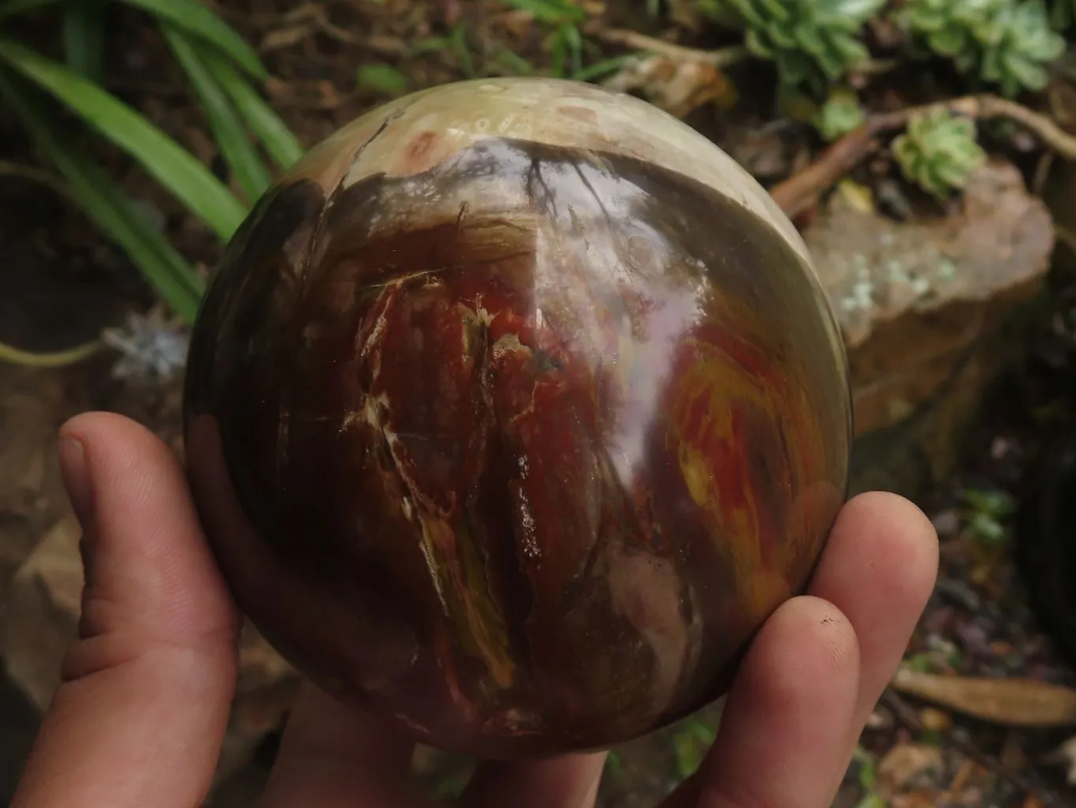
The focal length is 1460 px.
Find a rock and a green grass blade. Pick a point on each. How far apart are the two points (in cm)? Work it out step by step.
Rock: pixel (930, 320), depth ≈ 52.5 cm
Green grass blade: pixel (221, 115), depth ≈ 47.1 cm
Gap in the image plane ≈ 25.1 cm
Depth gap = 52.5 - 47.1 = 5.4 cm
Total distance = sqrt(gap in the image plane^2 + depth gap^2) = sqrt(25.1^2 + 5.4^2) = 25.7 cm
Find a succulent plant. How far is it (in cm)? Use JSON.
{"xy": [938, 151], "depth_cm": 52.2}
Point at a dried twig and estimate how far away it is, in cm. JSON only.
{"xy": [672, 47], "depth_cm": 52.9}
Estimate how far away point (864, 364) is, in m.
0.524
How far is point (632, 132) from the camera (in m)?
0.336
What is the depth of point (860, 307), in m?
0.509
